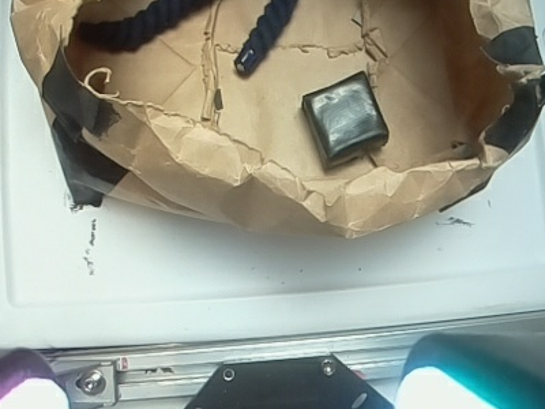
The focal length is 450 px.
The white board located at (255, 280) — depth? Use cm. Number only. 29.0
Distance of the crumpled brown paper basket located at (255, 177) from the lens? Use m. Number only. 0.176
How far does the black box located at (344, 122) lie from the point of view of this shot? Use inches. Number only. 11.1
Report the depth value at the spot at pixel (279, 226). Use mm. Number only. 195
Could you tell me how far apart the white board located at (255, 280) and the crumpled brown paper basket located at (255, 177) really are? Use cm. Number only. 12.9
